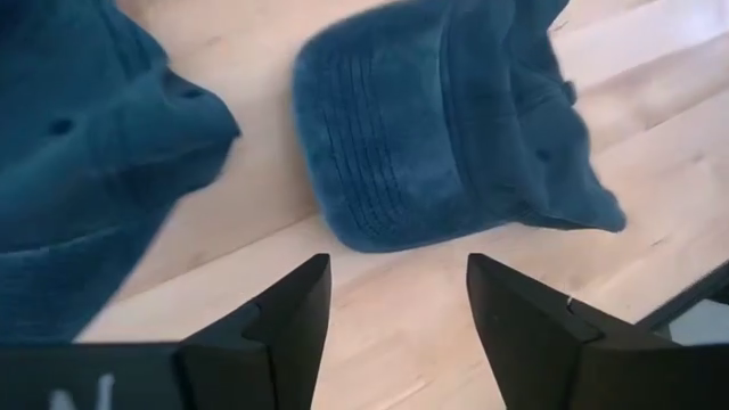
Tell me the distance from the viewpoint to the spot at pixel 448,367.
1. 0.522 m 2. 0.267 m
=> 2. 0.267 m
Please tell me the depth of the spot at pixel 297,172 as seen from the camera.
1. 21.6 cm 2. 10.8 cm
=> 1. 21.6 cm
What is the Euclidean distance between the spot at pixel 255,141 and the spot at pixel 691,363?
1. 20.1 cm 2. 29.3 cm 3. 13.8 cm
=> 1. 20.1 cm
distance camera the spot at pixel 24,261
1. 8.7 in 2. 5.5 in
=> 2. 5.5 in
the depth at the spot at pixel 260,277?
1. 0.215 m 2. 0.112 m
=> 1. 0.215 m
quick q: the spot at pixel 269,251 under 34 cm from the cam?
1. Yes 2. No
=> 1. Yes
